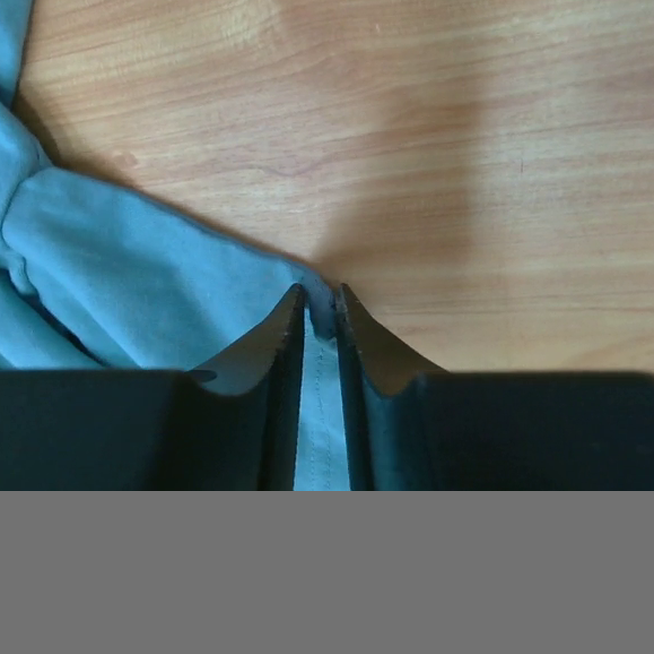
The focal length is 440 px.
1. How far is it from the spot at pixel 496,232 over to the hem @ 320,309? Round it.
about 6 cm
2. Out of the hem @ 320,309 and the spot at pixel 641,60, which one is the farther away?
the hem @ 320,309
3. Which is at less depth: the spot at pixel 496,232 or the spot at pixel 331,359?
the spot at pixel 496,232
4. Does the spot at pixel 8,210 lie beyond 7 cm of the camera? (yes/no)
yes
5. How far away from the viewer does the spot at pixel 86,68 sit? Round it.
about 14 cm
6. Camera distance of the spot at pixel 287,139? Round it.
about 13 cm
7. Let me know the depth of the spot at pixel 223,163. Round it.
about 14 cm
